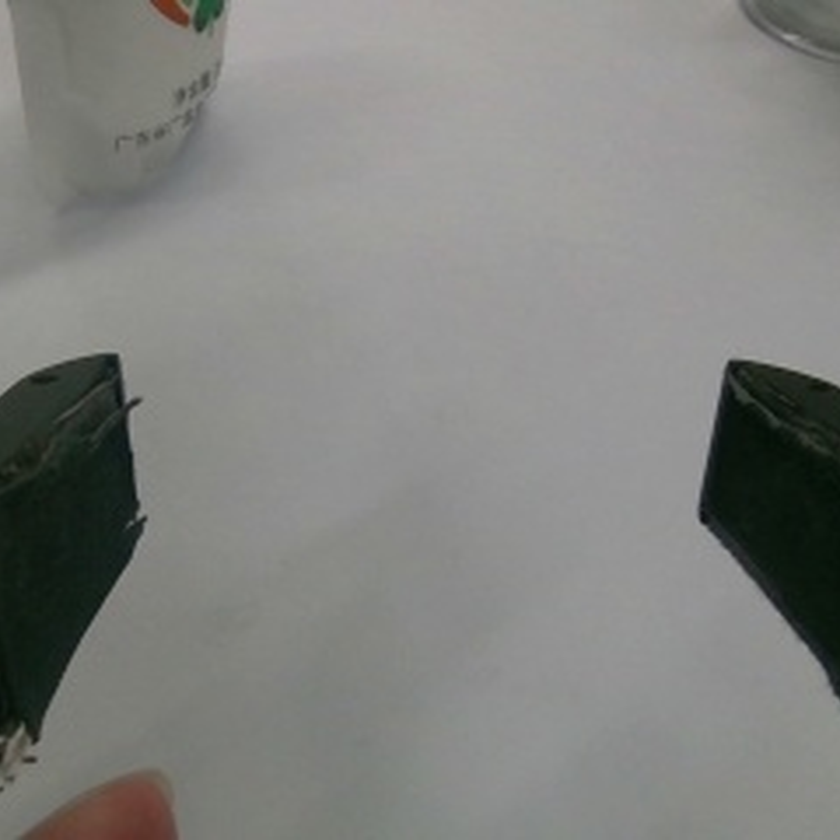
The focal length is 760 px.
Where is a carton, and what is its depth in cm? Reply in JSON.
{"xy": [124, 92], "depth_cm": 20.0}
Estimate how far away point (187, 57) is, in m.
0.208
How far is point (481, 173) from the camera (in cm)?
26.3
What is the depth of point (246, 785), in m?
0.142
